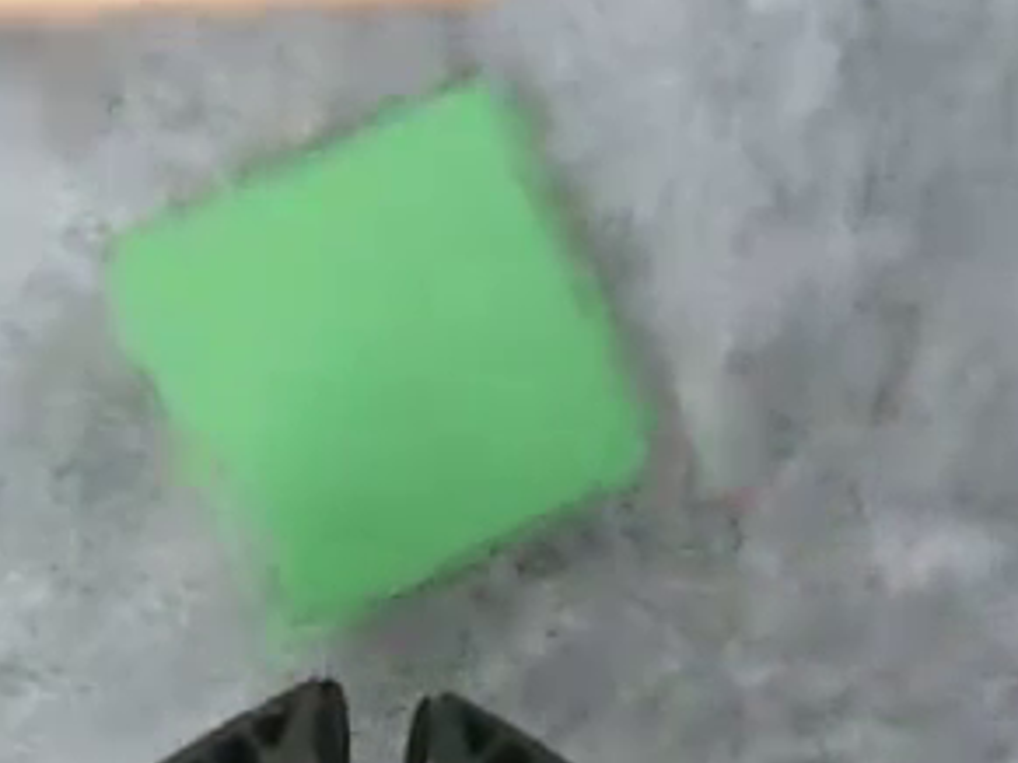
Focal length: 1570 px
Input: Quick check: width of the green square @ (376, 344)? Reply in plain English.
Output: The true width of the green square @ (376, 344) is 36 millimeters.
Input: Camera-to-green square @ (376, 344) range? Reply in plain English.
Output: From the viewpoint of this photo, the green square @ (376, 344) is 130 millimeters away.
